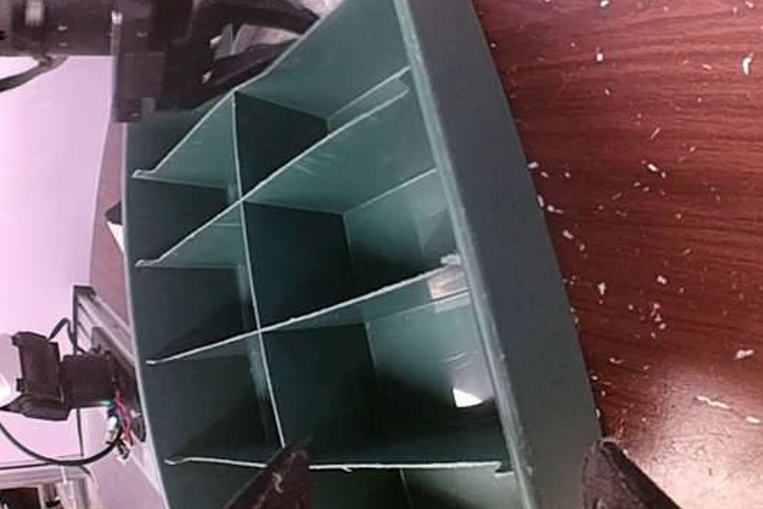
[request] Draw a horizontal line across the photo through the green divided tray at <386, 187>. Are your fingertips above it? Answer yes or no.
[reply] No
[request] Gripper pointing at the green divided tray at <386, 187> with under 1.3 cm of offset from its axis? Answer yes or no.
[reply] No
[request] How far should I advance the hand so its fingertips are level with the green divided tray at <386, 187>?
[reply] Roughly 15.2 cm
